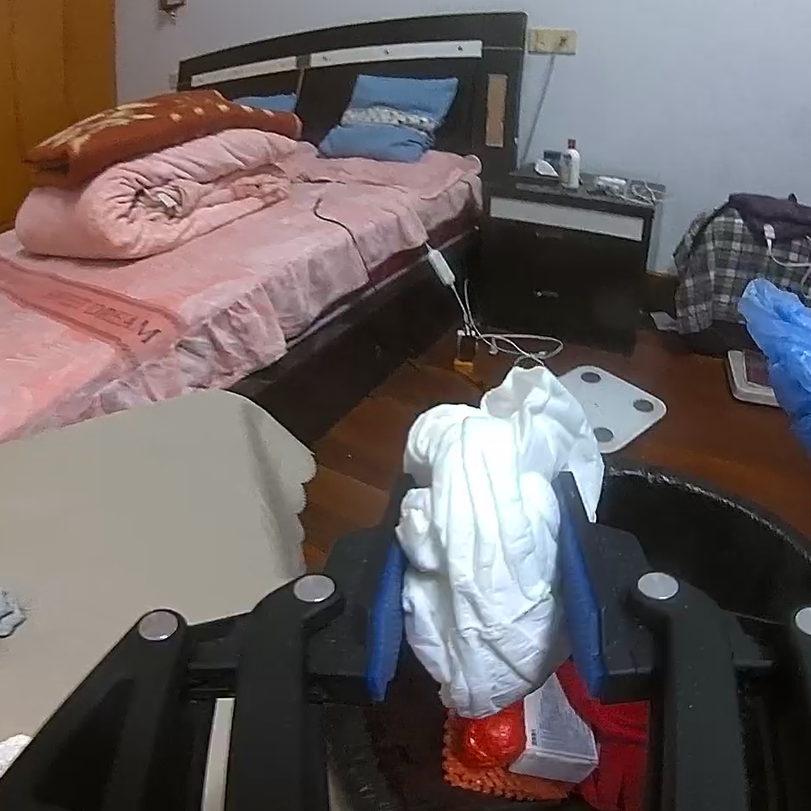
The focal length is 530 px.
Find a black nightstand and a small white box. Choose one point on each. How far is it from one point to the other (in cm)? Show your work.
Black nightstand: pixel (562, 253), depth ≈ 148.9 cm
Small white box: pixel (562, 750), depth ≈ 27.5 cm
Gap in the image plane ≈ 57.6 cm
Depth gap = 148.9 - 27.5 = 121.4 cm
Straight-line distance = √(gap in the image plane² + depth gap²) = √(57.6² + 121.4²) = 134.4 cm
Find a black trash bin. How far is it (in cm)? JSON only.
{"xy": [772, 583], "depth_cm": 31.4}
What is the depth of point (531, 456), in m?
0.108
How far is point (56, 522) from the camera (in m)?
0.312
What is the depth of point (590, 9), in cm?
145.5
